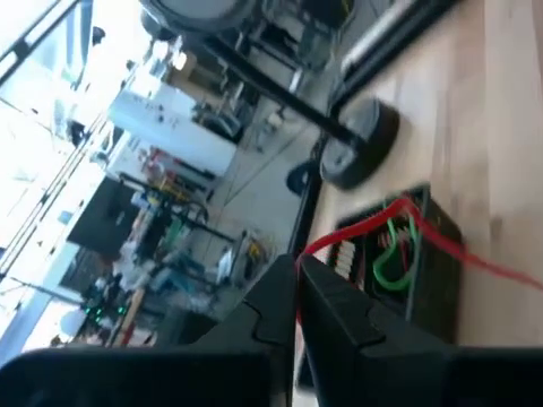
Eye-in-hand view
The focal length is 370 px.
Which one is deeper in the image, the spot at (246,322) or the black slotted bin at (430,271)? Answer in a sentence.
The black slotted bin at (430,271), it's more distant.

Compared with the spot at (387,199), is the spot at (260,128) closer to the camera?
Nope

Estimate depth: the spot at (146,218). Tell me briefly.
3.152 m from the camera.

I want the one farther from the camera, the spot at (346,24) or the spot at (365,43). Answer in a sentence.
The spot at (346,24) sits farther back.

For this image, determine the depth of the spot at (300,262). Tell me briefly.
Close to 0.099 m.

